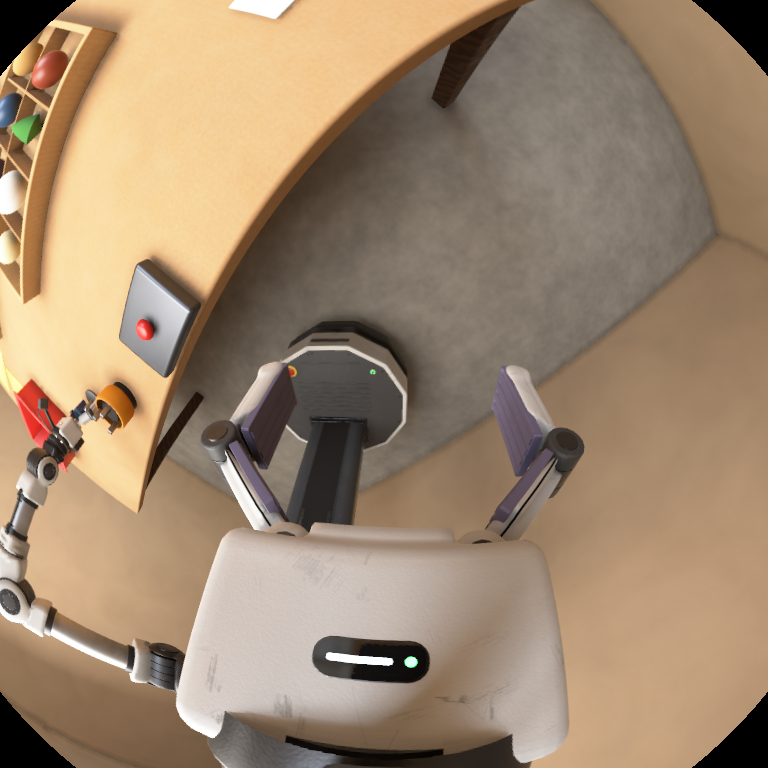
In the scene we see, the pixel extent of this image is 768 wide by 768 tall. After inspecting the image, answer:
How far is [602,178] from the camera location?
731mm

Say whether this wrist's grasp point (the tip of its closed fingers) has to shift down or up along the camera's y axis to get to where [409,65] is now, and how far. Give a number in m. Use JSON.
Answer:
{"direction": "up", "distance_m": 0.343}

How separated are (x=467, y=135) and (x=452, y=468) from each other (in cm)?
147.0

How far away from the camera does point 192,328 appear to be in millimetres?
371

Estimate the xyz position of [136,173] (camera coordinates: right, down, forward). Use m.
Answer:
(-0.329, -0.280, 0.222)

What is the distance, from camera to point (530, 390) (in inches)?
4.35

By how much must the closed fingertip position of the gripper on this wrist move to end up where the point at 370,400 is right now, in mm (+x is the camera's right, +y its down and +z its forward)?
(-55, 62, 982)

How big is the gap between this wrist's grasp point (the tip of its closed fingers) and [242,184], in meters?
0.30

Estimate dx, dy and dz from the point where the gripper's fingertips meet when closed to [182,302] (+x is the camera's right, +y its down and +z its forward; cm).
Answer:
(-26.5, -10.5, 17.6)

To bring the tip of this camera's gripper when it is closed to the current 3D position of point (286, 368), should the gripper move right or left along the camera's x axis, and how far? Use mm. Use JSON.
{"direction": "left", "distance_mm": 49}

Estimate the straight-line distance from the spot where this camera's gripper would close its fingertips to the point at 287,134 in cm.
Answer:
29.4

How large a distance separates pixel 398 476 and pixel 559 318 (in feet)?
4.12

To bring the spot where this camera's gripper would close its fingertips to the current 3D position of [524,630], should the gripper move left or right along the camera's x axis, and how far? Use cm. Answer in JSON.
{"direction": "right", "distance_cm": 2.0}

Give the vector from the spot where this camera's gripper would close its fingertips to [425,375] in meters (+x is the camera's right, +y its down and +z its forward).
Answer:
(0.185, -0.039, 1.209)

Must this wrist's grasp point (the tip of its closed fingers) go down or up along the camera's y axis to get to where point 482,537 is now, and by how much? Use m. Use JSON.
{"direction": "down", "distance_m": 0.038}

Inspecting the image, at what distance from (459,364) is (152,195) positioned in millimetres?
1242

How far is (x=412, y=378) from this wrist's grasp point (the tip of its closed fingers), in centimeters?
123.0

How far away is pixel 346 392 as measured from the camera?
1.10 meters

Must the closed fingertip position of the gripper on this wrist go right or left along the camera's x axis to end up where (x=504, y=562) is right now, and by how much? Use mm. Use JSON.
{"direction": "right", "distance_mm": 19}

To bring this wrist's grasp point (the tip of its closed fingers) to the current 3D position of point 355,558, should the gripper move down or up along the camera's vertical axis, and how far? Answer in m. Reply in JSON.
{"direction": "down", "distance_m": 0.033}
